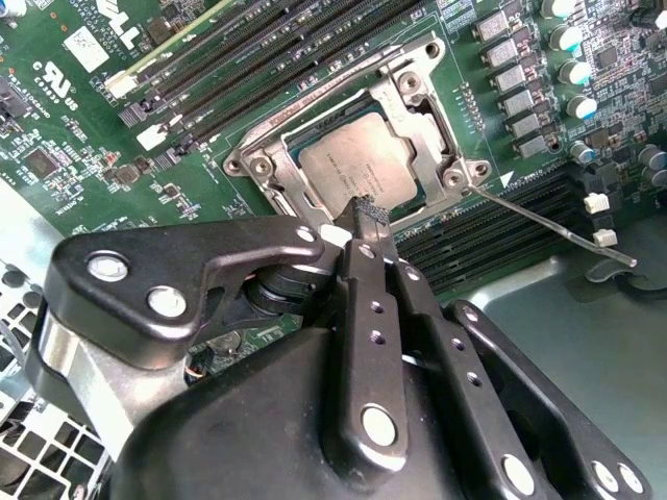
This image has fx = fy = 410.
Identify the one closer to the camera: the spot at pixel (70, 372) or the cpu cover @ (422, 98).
the spot at pixel (70, 372)
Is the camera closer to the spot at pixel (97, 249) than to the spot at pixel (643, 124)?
yes
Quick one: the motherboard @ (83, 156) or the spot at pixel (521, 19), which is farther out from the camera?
the motherboard @ (83, 156)
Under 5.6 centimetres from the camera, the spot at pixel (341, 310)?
no
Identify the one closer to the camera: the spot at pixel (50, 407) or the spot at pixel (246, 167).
the spot at pixel (246, 167)
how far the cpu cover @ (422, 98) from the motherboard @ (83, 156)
about 14.8 centimetres
